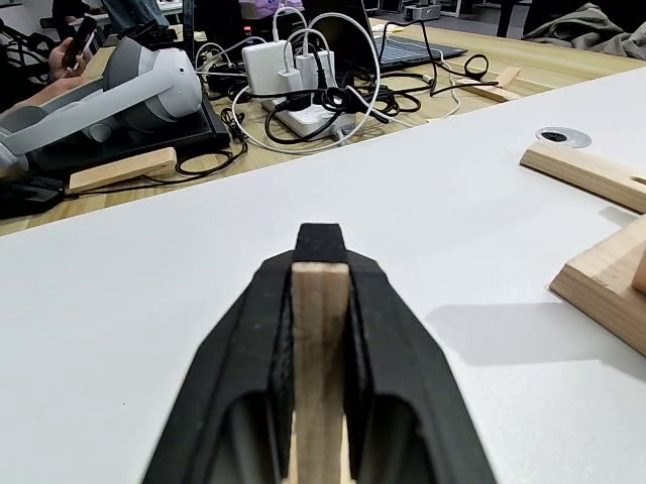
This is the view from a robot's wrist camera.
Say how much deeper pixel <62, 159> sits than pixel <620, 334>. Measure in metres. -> 0.223 m
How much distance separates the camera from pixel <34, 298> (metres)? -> 0.246 m
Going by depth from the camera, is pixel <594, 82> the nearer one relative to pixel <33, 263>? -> no
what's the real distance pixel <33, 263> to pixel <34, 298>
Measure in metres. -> 0.053 m
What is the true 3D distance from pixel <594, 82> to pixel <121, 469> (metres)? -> 0.762 m
